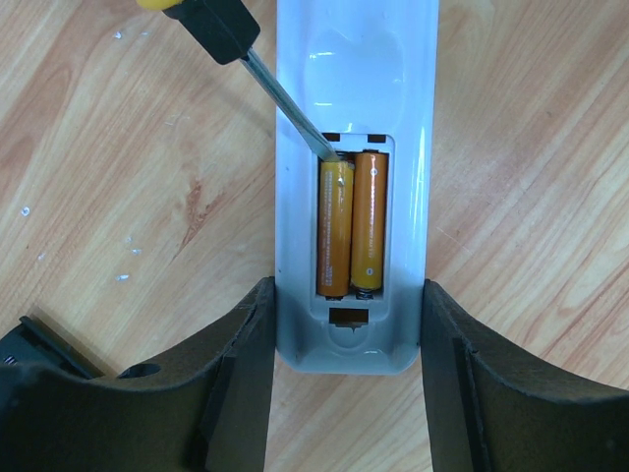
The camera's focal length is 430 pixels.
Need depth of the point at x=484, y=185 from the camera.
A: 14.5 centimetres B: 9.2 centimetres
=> A
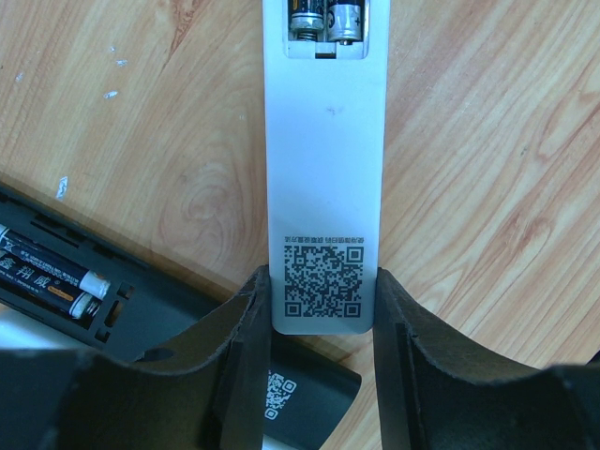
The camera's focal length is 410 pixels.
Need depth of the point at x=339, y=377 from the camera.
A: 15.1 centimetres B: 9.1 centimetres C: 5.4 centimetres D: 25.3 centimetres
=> A
